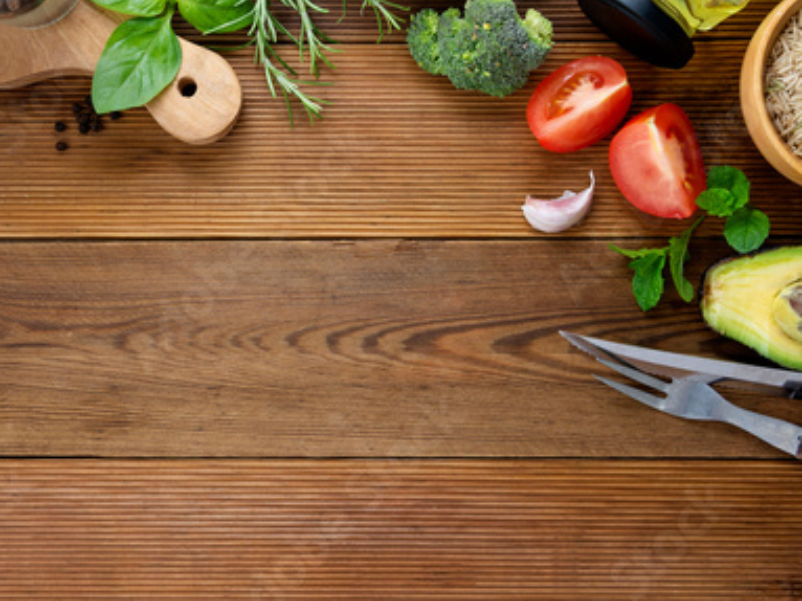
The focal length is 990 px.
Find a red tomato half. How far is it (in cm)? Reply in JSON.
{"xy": [658, 162], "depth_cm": 48.5}
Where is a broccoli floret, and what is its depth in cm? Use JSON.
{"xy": [482, 42], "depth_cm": 47.6}
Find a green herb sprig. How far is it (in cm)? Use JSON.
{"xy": [153, 26], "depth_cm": 48.7}
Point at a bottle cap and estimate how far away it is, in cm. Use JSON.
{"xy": [633, 21], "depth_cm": 47.8}
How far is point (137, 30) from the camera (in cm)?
48.6
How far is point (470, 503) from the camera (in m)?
0.516
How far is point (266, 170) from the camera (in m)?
0.519
